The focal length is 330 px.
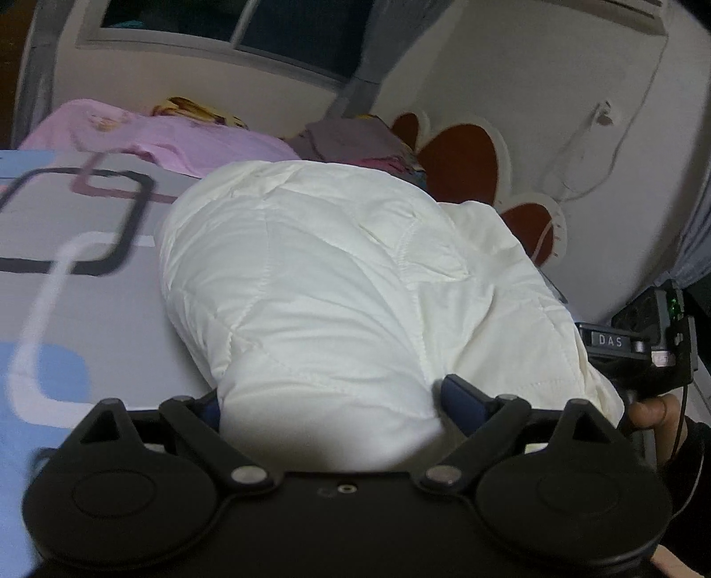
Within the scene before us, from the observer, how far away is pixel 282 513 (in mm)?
51

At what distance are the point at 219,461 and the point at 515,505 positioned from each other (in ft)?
0.205

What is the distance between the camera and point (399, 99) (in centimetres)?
188.2

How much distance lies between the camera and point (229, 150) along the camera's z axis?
0.699m

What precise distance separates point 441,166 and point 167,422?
1.828 meters

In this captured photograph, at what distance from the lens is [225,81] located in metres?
1.433

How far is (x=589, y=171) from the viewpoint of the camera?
3.429 ft

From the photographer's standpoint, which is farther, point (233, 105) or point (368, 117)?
point (368, 117)

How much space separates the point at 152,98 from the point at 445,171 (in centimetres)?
164.9

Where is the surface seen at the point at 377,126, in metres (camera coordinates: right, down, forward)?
(0.161, -0.988, 1.686)

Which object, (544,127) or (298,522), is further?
(544,127)

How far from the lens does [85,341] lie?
20.1 centimetres

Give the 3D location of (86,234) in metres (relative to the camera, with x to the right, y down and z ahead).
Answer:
(-0.292, -0.074, 0.277)

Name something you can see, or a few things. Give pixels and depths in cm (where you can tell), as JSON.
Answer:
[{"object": "patterned bedsheet", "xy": [80, 276], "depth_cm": 23.6}, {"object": "dark window", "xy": [231, 22]}, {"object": "pink cloth", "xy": [147, 138]}]

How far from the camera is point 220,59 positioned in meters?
1.342

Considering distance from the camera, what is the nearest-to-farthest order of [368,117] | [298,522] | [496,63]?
[298,522] → [496,63] → [368,117]

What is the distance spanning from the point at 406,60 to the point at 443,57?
0.259 m

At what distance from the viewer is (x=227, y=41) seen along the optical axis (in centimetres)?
129.5
